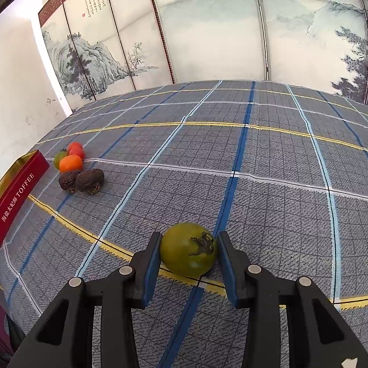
The estimated width of the green tomato at column 188, row 249 is 4 cm.
Of the green tomato at column 188, row 249 and the tabletop at column 276, row 175, the one farther from the camera is the tabletop.
